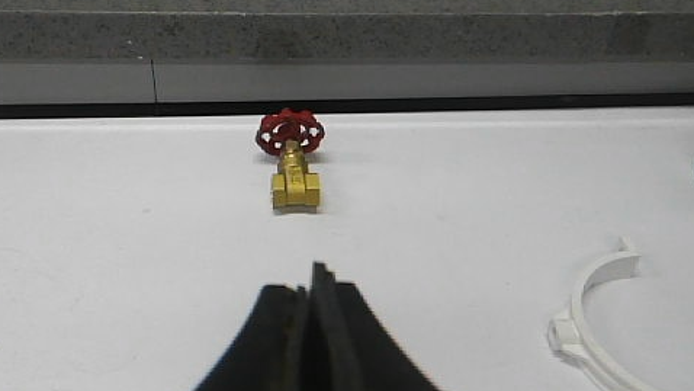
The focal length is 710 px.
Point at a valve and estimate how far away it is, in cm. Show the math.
Location: (291, 134)
Opposite edges: (290, 111), (290, 205)
Size in the image = 205 − 111 = 94 px
Physical size ≈ 7.2 cm
Distance from the camera = focal length × physical size / size in the image = 710 × 7.2 / 94 = 54.4 cm
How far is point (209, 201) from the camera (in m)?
0.517
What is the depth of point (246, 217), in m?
0.505
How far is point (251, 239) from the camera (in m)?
0.488
